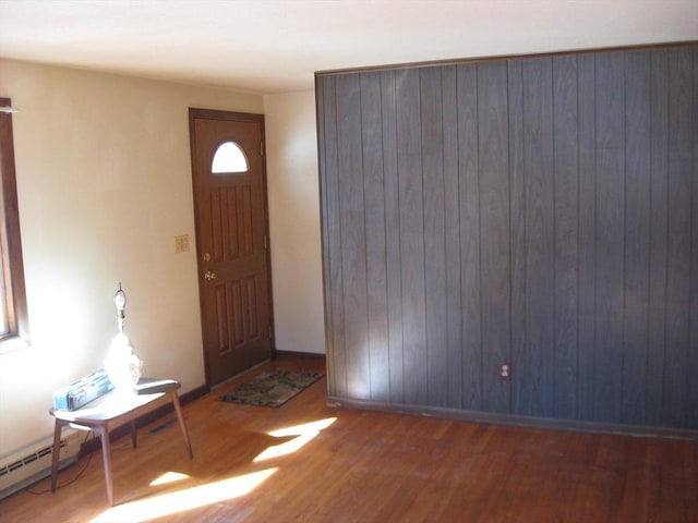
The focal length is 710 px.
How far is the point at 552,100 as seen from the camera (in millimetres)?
4082

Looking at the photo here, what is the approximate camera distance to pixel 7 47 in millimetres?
3281

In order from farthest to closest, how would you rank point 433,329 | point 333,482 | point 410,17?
point 433,329 → point 333,482 → point 410,17

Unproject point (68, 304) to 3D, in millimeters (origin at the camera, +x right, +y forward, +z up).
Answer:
(-1581, 4004, -243)

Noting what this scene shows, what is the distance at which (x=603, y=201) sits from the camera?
4.05 m

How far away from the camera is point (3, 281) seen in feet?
12.0

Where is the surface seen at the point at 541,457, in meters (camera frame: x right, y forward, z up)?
(1.06, 3.90, -1.07)

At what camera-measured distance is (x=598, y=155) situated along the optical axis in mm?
4039

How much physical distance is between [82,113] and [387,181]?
6.09ft

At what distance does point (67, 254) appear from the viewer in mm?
3982

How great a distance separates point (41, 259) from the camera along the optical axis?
12.5 feet

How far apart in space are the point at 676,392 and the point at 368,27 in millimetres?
2676

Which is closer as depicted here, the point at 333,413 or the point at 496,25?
the point at 496,25

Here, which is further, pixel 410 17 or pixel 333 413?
pixel 333 413

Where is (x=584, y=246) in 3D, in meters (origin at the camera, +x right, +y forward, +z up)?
(1.36, 4.12, 0.09)

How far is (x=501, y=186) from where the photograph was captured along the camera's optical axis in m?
4.25

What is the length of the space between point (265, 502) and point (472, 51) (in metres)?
2.64

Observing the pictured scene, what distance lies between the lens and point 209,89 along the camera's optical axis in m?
5.18

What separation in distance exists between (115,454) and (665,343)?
3234 mm

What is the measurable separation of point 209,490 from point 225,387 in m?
1.72

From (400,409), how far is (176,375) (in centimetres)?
156

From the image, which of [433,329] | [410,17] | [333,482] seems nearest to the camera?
[410,17]

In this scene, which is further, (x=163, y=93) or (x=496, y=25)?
(x=163, y=93)
